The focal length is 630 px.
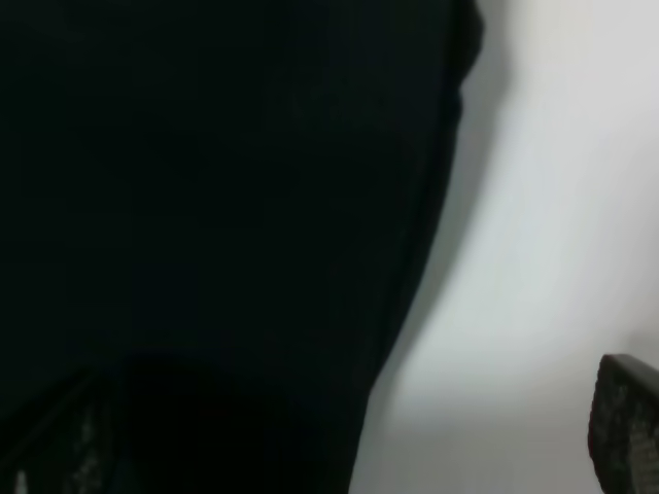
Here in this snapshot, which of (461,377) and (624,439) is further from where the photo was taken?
(461,377)

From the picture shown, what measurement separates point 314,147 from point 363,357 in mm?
48

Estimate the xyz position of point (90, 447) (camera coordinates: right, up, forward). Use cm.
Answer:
(-4.4, -3.6, 11.5)

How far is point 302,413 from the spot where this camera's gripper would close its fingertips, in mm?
26

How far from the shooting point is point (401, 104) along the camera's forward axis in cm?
13.0

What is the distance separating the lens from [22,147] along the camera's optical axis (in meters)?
0.133

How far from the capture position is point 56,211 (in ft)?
0.444

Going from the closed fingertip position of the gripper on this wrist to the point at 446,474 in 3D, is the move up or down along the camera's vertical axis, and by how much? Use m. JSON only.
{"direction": "down", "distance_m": 0.026}

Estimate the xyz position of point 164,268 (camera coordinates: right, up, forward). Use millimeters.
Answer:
(-36, -4, 137)

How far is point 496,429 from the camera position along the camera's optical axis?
153 millimetres

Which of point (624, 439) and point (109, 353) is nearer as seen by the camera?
point (624, 439)

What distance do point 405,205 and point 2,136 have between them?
0.086m

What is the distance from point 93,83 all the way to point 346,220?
6.0cm

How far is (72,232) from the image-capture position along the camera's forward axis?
0.136 m

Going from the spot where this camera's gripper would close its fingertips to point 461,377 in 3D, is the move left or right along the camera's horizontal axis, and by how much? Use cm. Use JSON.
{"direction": "right", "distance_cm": 2.8}

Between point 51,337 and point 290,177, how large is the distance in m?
0.063

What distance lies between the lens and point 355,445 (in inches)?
5.76

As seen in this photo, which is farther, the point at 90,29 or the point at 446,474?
the point at 446,474

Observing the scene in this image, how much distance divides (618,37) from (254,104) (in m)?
0.079

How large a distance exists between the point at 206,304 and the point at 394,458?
59 mm

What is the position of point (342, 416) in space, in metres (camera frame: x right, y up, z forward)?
(0.002, -0.039, 0.144)

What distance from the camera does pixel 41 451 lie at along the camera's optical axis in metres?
0.099

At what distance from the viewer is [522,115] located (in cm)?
13.7

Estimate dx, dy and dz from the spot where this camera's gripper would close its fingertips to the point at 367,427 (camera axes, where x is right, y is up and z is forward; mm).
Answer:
(6, -13, 30)

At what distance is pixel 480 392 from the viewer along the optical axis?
150 mm
